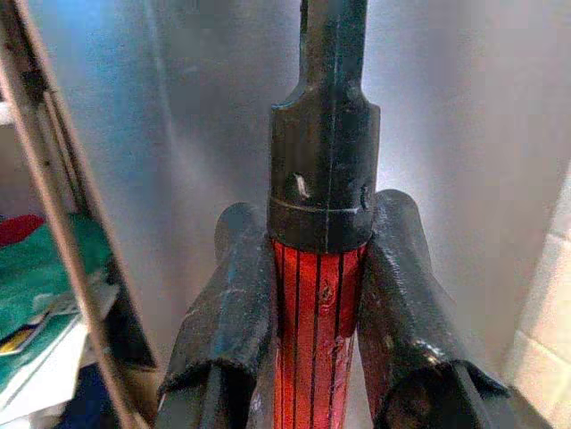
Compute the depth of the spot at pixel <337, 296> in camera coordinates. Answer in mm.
77mm or so.

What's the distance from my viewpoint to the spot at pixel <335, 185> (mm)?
About 67mm.

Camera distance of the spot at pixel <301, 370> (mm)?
89mm or so.

